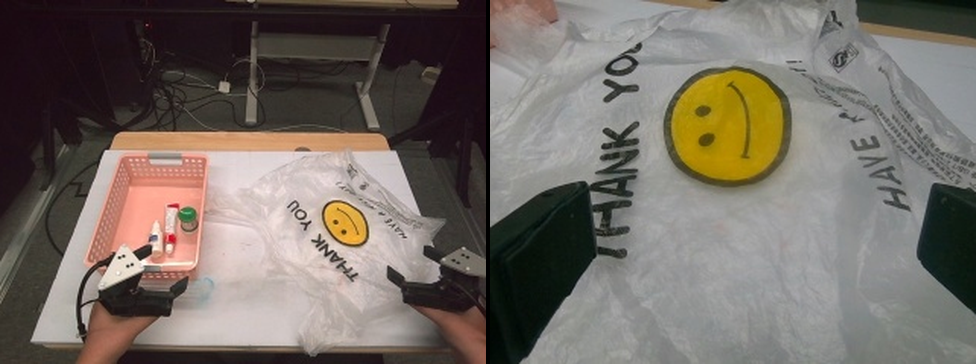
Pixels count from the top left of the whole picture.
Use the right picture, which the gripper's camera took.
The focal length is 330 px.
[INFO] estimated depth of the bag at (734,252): 17 centimetres
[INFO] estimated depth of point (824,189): 20 centimetres
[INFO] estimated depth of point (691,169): 21 centimetres
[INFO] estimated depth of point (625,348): 14 centimetres
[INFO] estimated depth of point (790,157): 22 centimetres
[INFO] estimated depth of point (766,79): 26 centimetres
